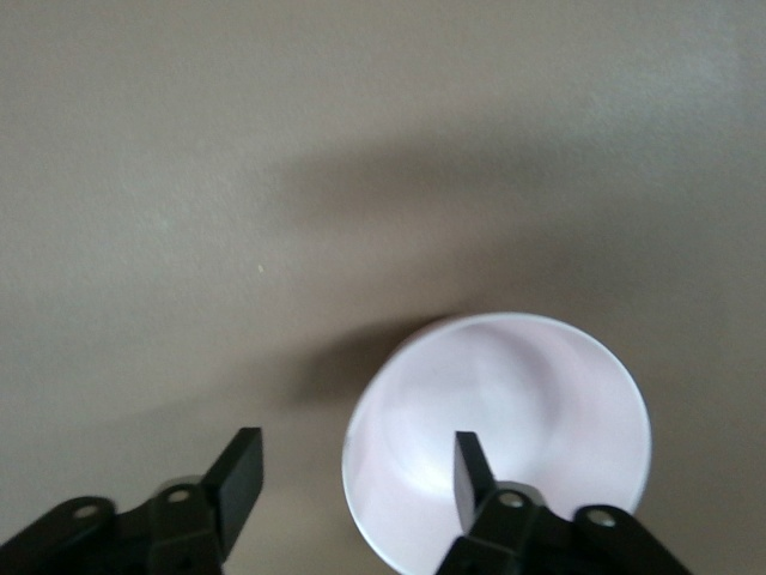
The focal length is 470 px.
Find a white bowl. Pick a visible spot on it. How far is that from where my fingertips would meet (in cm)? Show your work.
Where the fingertips would meet: at (357, 468), depth ≈ 16.4 cm
White bowl: at (554, 407), depth ≈ 20.3 cm
Ahead = object depth − fingertip depth = 20.3 − 16.4 = 3.9 cm
Right of the fingertips ≈ 8.4 cm
Down from the fingertips ≈ -1.2 cm
Distance = √(ahead² + right² + down²) = √(3.9² + 8.4² + (-1.2)²) = 9.3 cm
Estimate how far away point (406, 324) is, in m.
0.198
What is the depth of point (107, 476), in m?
0.201
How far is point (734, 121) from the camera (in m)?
0.191
